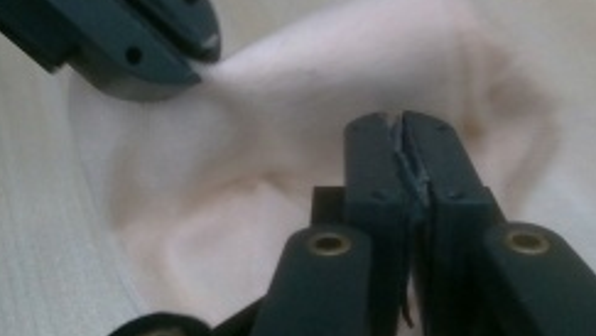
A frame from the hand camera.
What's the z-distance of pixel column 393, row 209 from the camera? ~71 mm
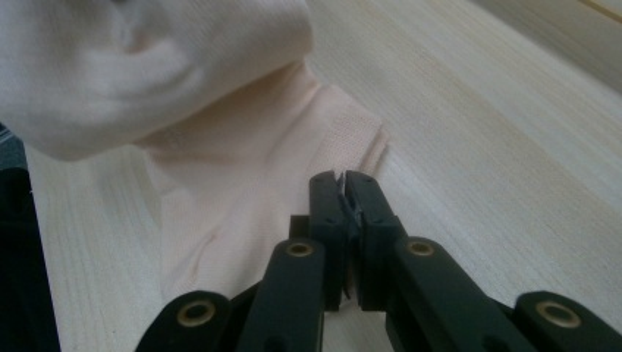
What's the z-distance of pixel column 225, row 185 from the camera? ~117 mm
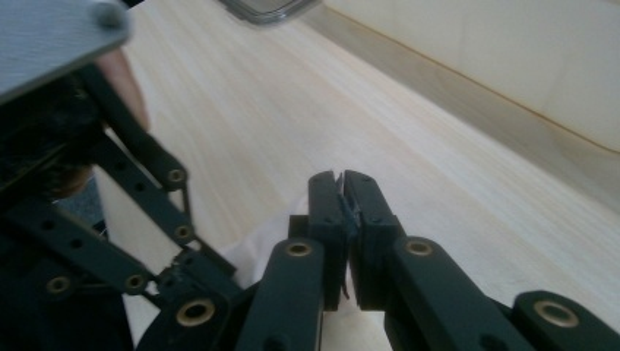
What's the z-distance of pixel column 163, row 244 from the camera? ~200 mm
